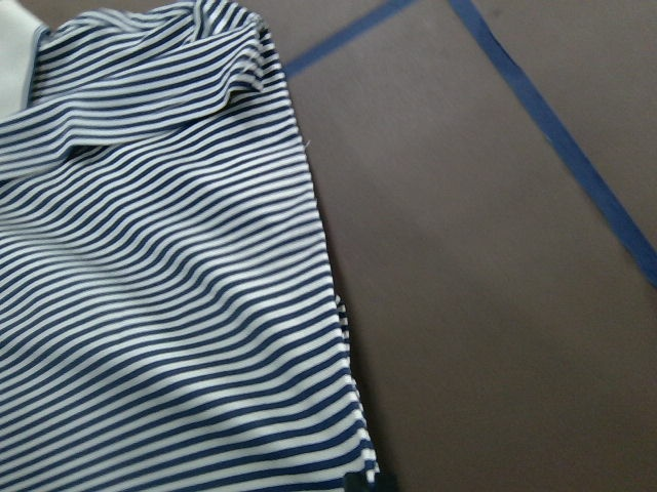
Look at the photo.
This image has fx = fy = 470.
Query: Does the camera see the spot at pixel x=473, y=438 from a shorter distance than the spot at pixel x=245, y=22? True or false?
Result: True.
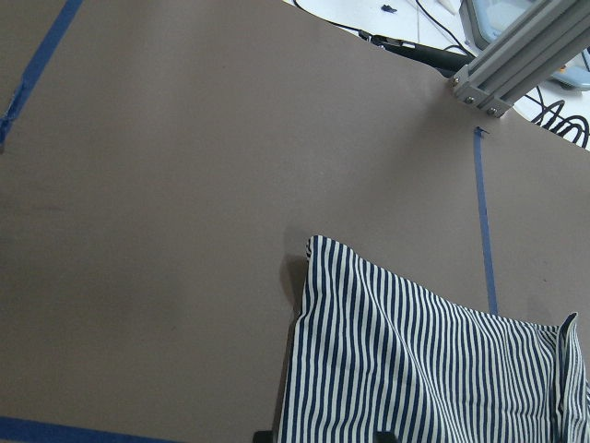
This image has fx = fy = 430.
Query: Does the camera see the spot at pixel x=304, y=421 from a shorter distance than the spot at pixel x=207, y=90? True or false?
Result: True.
